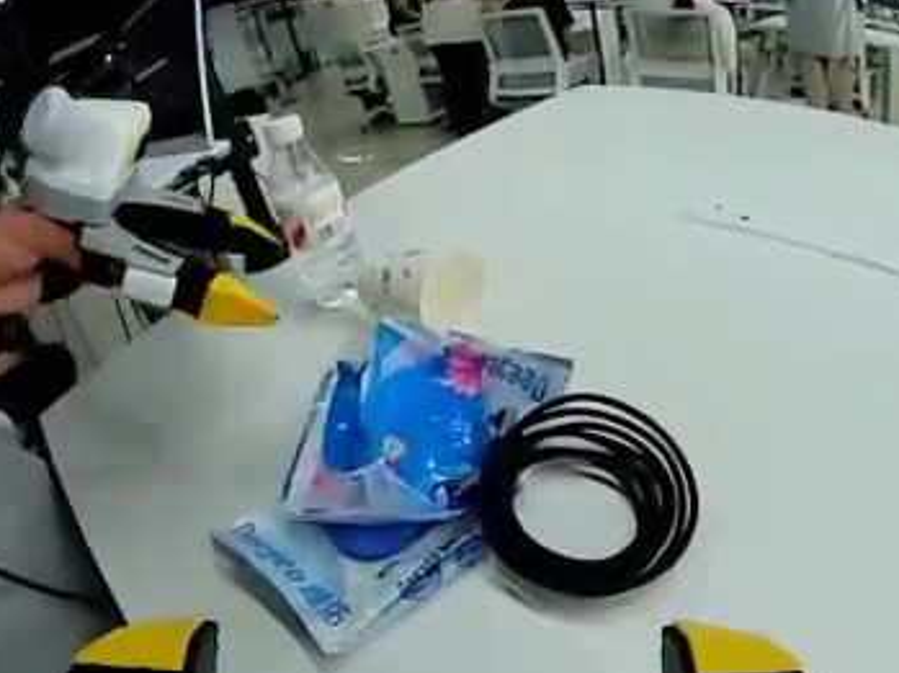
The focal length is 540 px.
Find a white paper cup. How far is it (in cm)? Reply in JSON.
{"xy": [431, 287], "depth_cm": 38.8}
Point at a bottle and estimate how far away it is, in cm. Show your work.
Location: (305, 192)
Endpoints: (282, 221), (344, 196)
Apparent size = sqrt((344 - 282)^2 + (221 - 196)^2) = 67 px
True size ≈ 5.7 cm
Distance from the camera = focal length * true size / apparent size = 540 * 5.7 / 67 = 45.9 cm
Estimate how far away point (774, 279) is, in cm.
38.0
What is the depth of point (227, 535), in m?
0.27
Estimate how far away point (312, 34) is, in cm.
442.4
